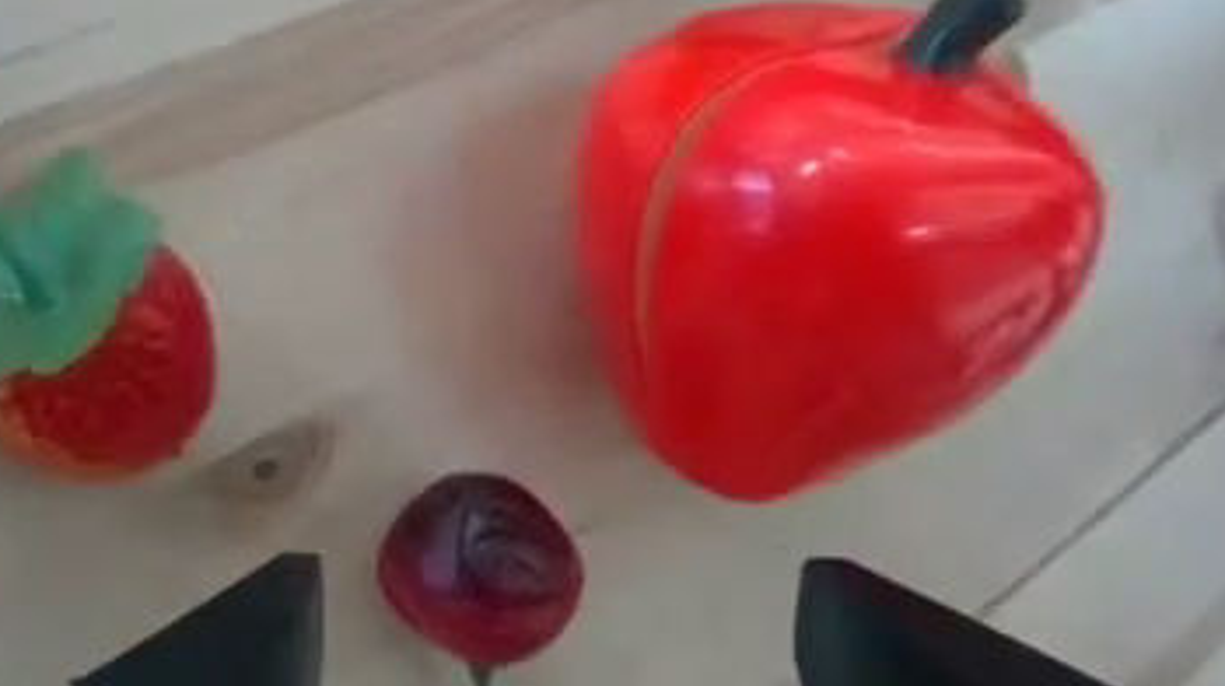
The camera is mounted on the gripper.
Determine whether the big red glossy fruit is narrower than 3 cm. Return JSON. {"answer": false}
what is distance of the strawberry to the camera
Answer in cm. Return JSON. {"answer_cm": 11.1}
